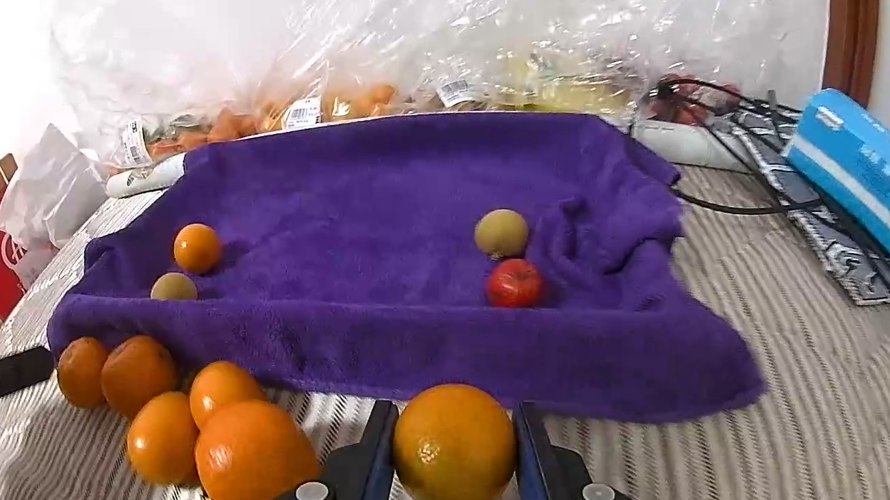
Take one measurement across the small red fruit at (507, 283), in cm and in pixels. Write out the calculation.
True size ≈ 2.3 cm
Edge pixels: (486, 283), (541, 283)
Size in the image = 541 - 486 = 55 px
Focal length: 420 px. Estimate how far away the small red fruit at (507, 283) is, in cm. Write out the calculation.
Distance from the camera = focal length · true size / size in the image = 420 · 2.3 / 55 = 17.6 cm
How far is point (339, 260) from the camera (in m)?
0.226
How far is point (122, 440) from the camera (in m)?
0.152
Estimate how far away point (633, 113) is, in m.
0.263
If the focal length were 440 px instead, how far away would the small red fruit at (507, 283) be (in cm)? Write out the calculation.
Distance from the camera = focal length · true size / size in the image = 440 · 2.3 / 55 = 18.4 cm
